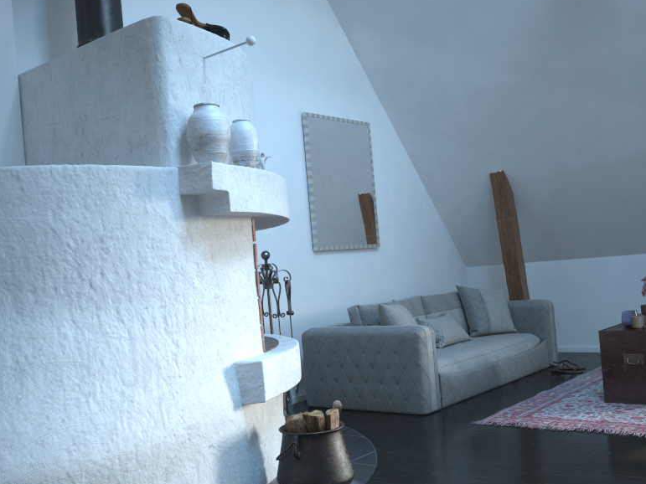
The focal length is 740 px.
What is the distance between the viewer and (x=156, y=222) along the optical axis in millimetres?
3295

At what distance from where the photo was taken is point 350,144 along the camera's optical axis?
6848mm

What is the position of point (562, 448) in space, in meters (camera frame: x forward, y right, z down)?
(4.01, 1.29, 1.11)

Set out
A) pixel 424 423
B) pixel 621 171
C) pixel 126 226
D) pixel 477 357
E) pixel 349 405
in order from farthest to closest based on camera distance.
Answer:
pixel 621 171, pixel 477 357, pixel 349 405, pixel 424 423, pixel 126 226

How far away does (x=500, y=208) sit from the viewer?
7.38 metres

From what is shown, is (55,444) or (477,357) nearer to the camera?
(55,444)

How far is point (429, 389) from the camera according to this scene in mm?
5156

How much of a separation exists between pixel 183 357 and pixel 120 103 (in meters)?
1.28

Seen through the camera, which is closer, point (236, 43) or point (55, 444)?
point (55, 444)

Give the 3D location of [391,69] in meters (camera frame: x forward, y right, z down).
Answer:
(7.04, 0.64, -1.61)

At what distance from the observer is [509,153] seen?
713cm

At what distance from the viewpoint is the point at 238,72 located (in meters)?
4.01

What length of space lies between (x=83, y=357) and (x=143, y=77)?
1.35 m

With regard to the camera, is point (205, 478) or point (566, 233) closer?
point (205, 478)

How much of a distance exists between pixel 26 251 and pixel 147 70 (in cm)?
105

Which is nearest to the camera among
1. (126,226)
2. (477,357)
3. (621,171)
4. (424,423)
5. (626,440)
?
(126,226)

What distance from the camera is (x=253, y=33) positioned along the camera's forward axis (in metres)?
6.00

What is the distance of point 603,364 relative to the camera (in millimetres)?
5097

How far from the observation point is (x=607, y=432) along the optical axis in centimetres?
425

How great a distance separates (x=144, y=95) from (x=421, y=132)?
4323 mm

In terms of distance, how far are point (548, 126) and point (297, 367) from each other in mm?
3849

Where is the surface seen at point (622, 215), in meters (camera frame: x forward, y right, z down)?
(7.07, 2.79, -0.24)

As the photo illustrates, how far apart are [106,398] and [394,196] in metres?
4.85
